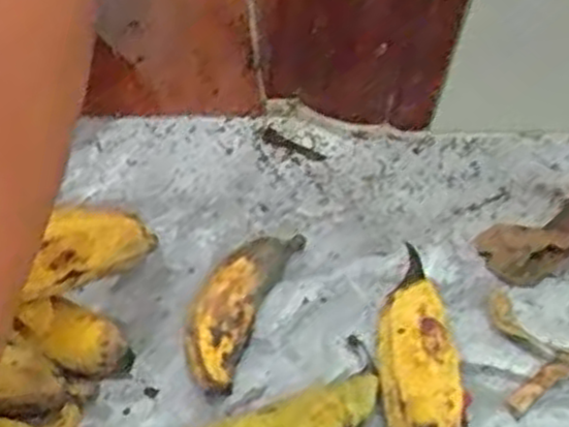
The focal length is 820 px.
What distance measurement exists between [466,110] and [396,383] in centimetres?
37.3

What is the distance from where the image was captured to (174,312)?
0.451 metres

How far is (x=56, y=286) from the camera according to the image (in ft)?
1.298

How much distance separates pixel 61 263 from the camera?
0.393 meters

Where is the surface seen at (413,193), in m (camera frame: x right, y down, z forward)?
(0.081, -0.012, 0.522)

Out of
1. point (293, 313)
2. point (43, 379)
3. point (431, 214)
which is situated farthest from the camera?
point (431, 214)

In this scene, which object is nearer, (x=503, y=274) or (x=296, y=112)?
(x=503, y=274)

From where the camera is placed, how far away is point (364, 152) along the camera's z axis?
0.540 meters

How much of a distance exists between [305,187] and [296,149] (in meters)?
0.032

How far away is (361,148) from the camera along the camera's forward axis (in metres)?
0.541

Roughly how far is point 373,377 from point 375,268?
0.253 ft

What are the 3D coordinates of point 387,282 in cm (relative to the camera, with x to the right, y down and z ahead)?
(5.8, 3.9, 46.6)

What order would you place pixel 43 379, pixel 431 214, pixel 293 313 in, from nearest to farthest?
pixel 43 379, pixel 293 313, pixel 431 214

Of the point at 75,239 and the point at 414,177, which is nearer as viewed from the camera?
the point at 75,239

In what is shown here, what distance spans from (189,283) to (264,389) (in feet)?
0.247

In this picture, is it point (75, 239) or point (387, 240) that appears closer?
point (75, 239)

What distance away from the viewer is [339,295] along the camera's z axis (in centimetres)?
46.4

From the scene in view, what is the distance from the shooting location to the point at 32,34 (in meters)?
0.249

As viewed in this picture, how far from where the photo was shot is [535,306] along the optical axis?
1.536 feet

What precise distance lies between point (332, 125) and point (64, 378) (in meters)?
0.250

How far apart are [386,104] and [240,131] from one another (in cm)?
10.3

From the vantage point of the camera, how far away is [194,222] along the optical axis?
48.8 centimetres

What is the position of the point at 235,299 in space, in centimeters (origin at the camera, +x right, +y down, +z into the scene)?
(-2.6, 4.5, 43.2)
